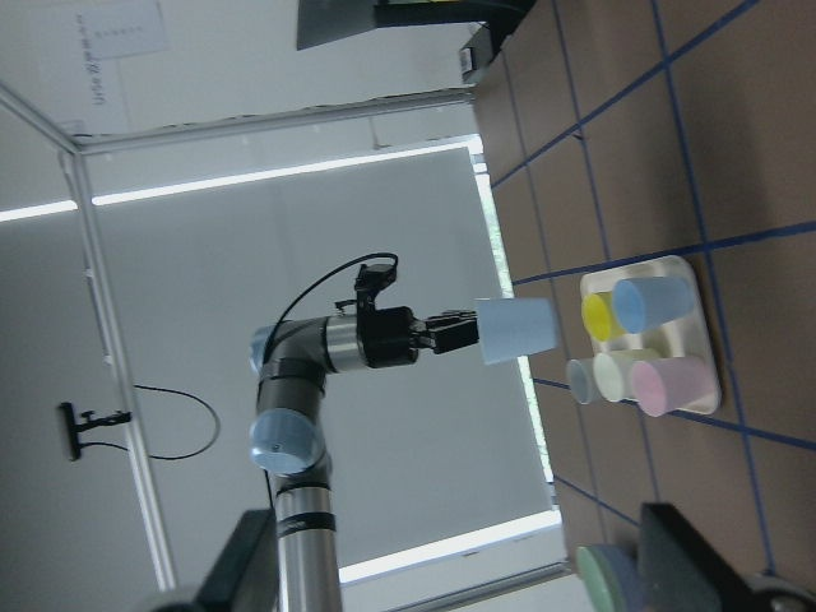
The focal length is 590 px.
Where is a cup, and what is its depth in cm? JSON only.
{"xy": [667, 385], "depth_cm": 75.7}
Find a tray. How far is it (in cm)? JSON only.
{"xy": [681, 337], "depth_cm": 83.4}
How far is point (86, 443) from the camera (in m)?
1.325
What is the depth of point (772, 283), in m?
0.664
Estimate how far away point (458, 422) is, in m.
2.598
